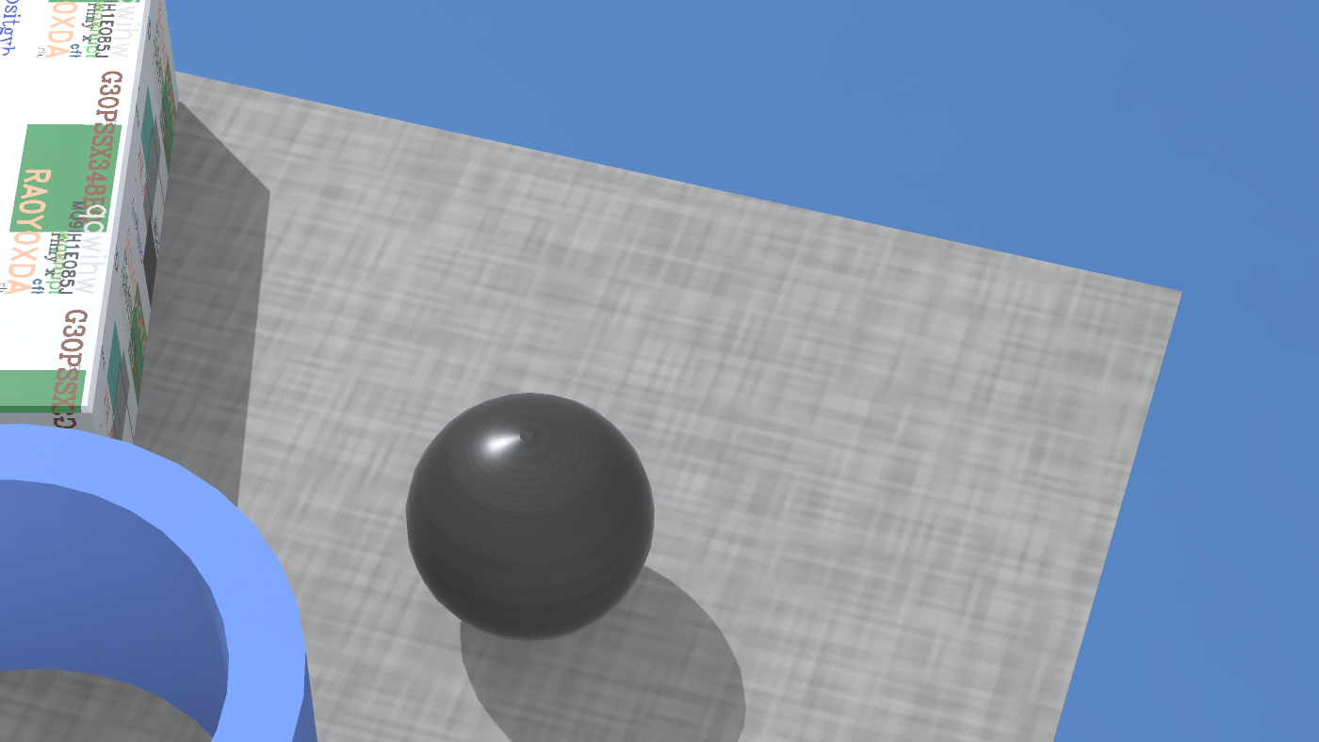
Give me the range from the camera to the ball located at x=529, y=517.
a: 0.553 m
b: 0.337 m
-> a
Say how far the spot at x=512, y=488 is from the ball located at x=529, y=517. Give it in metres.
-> 0.005 m.
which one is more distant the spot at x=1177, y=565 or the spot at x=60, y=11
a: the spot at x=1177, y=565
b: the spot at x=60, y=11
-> a
